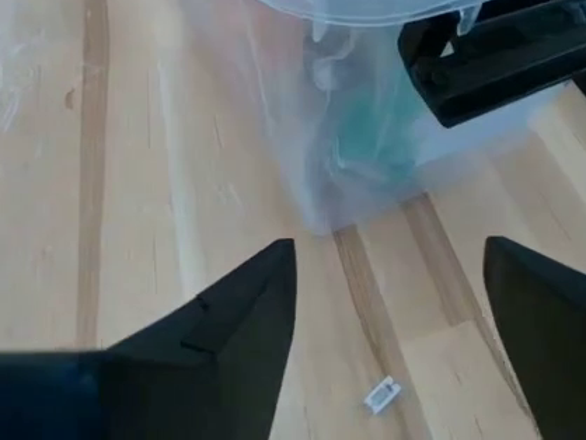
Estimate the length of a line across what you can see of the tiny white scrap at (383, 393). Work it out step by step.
Real size ≈ 1.6 cm
Edges: (369, 408), (396, 381)
Size in the image = √((396 − 369)² + (408 − 381)²) = 38 px
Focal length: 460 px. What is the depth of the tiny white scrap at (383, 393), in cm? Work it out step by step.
Depth = focal length × real size ÷ size in the image = 460 × 1.6 ÷ 38 = 19.4 cm
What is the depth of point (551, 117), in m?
0.299
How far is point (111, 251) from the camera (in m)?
0.216
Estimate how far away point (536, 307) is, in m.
0.083
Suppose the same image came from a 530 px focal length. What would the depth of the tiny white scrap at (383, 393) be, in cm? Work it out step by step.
Depth = focal length × real size ÷ size in the image = 530 × 1.6 ÷ 38 = 22.3 cm
